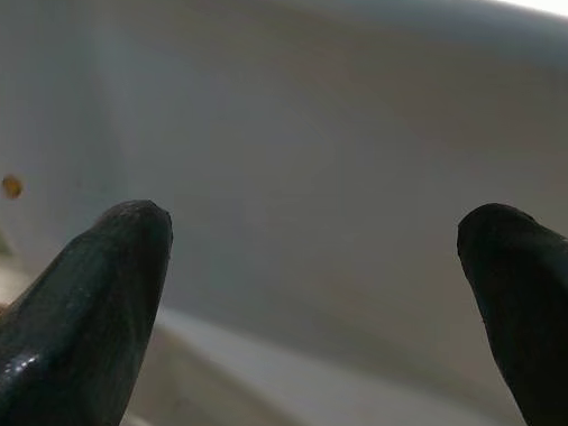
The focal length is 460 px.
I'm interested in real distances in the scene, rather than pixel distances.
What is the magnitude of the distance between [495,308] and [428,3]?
64 millimetres

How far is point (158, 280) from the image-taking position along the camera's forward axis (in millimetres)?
91

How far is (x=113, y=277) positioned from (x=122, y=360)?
15mm

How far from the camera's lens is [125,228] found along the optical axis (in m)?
0.078

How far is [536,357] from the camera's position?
73mm

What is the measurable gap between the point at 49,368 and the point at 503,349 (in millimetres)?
74

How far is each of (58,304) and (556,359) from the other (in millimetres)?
72

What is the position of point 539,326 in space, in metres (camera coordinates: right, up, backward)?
(0.040, -0.018, -0.072)

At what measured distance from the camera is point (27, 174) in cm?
25.3

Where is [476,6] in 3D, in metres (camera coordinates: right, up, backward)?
(0.040, 0.043, -0.091)

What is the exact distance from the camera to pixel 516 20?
3.51 inches

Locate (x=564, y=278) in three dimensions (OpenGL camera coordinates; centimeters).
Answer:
(4.1, -1.0, -6.7)

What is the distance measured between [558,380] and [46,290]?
0.248 ft

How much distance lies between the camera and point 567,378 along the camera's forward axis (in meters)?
0.066

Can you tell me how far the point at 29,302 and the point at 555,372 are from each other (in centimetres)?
7.7

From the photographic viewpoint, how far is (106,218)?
3.24 inches

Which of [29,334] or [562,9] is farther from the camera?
[562,9]

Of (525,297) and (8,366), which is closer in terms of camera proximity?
(8,366)

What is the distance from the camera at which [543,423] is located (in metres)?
0.073

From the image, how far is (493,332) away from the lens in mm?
86
